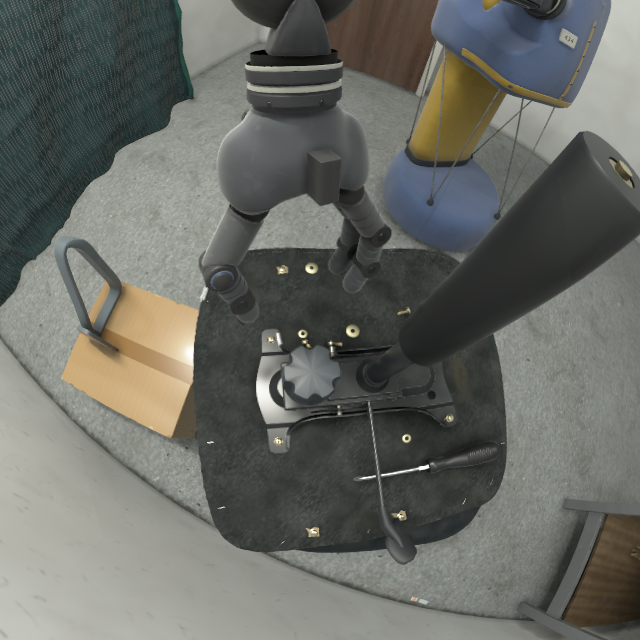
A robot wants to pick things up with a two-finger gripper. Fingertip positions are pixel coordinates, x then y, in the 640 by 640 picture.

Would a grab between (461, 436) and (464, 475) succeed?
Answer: Yes

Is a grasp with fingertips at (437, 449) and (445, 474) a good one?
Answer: Yes

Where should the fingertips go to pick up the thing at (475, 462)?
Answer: [[438, 448], [442, 474]]

